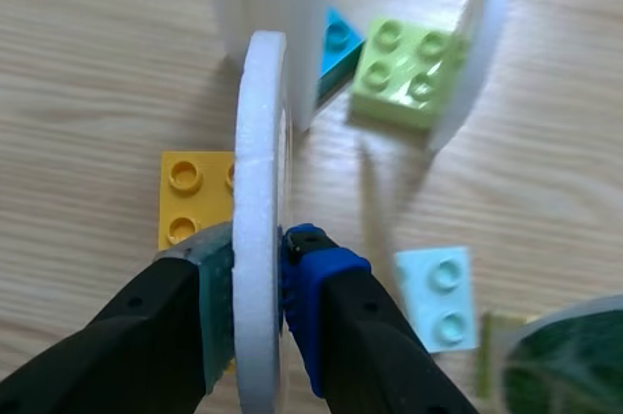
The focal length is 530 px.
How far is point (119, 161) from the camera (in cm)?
21.1
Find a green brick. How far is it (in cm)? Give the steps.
Location: (411, 64)
Edge pixels: (395, 122), (419, 26)
Size in pixels = √((419 - 395)² + (122 - 26)²) = 99 px
Real size ≈ 3.6 cm
Distance from the camera = focal length × real size / size in pixels = 530 × 3.6 / 99 = 19.3 cm
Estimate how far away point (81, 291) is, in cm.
20.4
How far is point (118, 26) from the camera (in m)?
0.22
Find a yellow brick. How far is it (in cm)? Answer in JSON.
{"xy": [197, 179], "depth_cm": 19.1}
